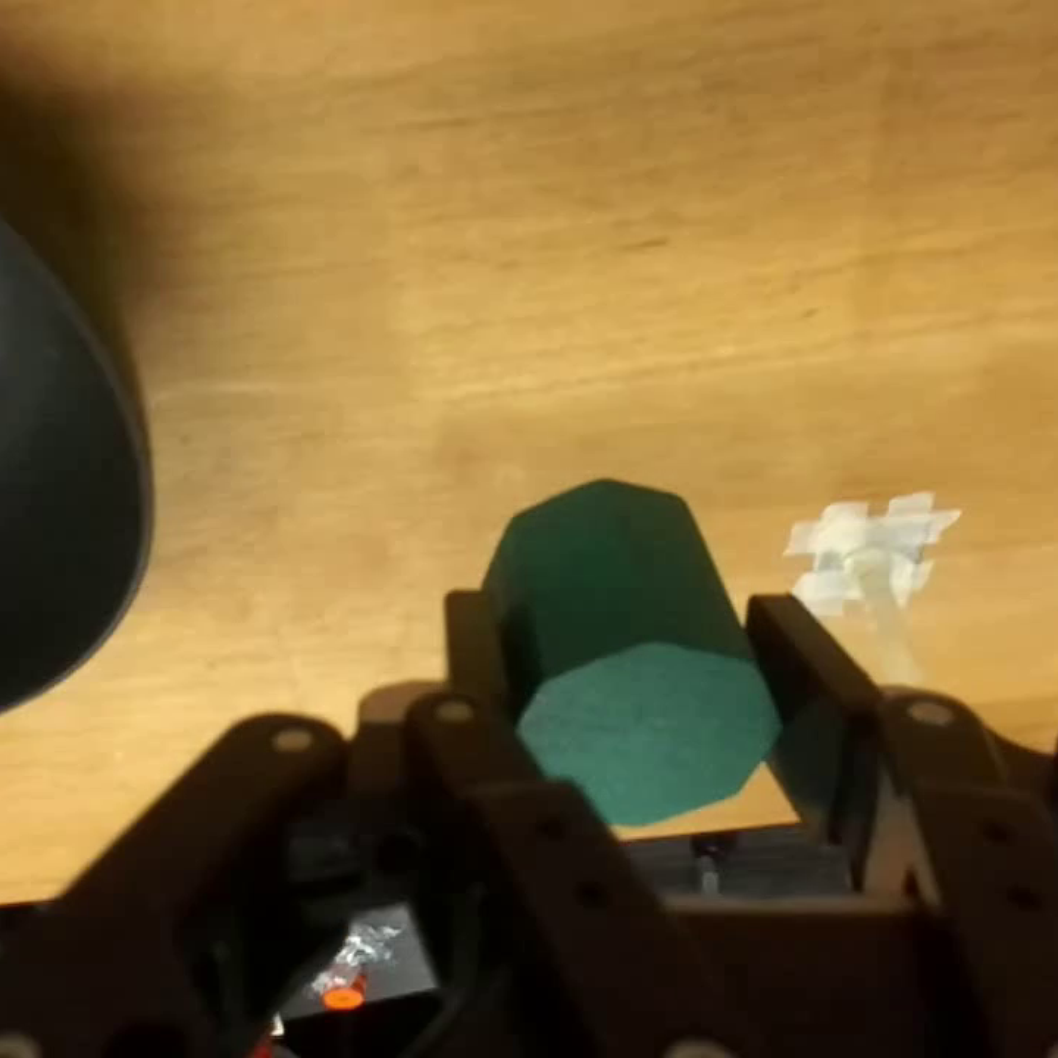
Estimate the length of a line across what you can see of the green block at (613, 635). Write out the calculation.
Physical size ≈ 5.0 cm
Opposite edges: (558, 497), (684, 812)
Apparent size = √((684 − 558)² + (812 − 497)²) = 339 px
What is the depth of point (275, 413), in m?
0.278
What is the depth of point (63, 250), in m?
0.185
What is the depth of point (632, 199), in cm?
24.2
